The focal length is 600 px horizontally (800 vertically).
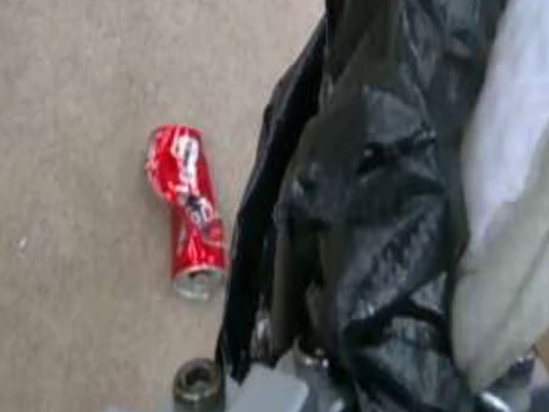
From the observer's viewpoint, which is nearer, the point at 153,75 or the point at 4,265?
the point at 4,265

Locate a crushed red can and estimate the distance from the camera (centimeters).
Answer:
[187,212], 61.3 centimeters

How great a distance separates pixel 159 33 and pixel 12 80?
191mm

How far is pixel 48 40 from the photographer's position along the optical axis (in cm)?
65.2

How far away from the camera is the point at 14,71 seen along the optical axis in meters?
0.621

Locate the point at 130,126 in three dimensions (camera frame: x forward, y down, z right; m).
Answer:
(0.669, -0.065, -0.156)

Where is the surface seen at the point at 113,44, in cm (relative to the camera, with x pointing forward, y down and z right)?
(69.6, -13.8, -18.2)

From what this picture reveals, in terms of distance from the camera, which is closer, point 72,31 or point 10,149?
point 10,149

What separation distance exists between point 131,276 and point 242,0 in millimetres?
373

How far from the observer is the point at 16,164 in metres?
0.589

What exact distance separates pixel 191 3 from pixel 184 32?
44 millimetres

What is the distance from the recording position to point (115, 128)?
65.8 centimetres

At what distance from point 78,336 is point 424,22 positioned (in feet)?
1.735

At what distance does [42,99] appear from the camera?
62.5cm

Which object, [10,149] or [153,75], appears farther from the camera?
[153,75]

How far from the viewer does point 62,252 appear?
59.1cm

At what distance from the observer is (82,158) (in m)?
0.626

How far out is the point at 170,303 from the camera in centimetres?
62.9
